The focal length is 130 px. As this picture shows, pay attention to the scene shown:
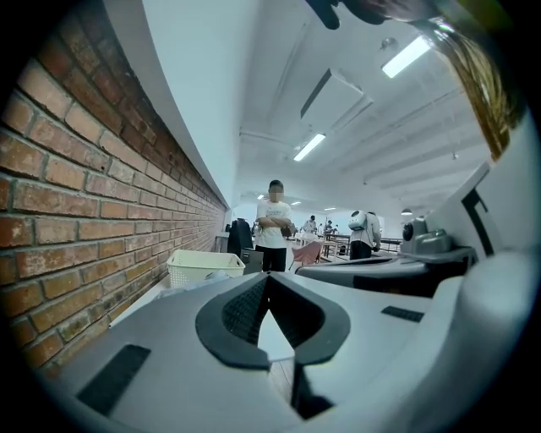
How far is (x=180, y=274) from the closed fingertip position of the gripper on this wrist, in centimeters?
53.4

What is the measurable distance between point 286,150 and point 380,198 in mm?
4002

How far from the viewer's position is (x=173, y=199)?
0.627 metres

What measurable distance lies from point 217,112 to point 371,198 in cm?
523.9

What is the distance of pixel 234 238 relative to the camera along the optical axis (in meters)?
1.973

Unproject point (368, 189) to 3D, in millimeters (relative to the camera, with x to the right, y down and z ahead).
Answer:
(3713, -887, 3979)

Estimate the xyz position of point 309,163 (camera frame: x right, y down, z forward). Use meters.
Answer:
(1.329, -1.641, 3.896)

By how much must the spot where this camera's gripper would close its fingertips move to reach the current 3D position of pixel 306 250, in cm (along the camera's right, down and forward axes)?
(85.9, 81.3, 272.0)

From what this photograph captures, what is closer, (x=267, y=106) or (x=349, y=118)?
(x=349, y=118)

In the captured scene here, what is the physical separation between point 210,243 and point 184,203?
4.251ft

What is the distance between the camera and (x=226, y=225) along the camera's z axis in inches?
131.85

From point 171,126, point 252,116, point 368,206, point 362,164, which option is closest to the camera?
point 171,126

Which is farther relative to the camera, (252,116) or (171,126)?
(252,116)

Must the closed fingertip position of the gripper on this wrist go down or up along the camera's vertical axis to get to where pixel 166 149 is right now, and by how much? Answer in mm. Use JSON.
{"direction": "up", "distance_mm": 350}

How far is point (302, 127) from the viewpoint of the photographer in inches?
89.02

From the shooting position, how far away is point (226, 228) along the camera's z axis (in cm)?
331.0

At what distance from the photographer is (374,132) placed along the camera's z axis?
2.058 metres

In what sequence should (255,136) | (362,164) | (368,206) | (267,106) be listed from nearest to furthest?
(267,106) → (255,136) → (362,164) → (368,206)

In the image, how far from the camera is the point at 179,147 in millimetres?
564

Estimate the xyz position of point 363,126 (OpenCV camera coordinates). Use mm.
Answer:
(2007, -1853, 2002)

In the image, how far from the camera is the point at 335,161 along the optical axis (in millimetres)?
3514

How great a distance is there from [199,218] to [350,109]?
2.436 meters

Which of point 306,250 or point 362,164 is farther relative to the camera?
point 362,164

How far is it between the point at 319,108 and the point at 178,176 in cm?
197.5

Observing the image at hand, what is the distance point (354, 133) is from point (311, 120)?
141.3 centimetres

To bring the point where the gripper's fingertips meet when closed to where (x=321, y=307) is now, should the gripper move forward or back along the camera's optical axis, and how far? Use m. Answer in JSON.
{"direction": "back", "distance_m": 0.051}

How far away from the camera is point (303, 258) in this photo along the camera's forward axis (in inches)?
111.11
